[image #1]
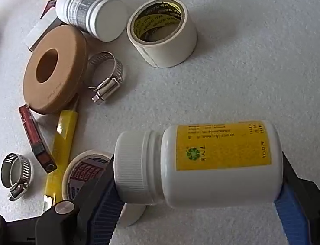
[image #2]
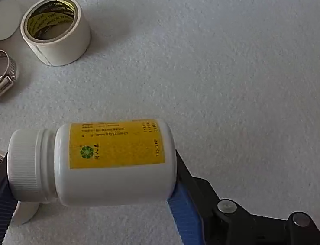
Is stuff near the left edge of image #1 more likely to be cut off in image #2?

yes

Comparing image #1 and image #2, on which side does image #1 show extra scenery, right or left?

left

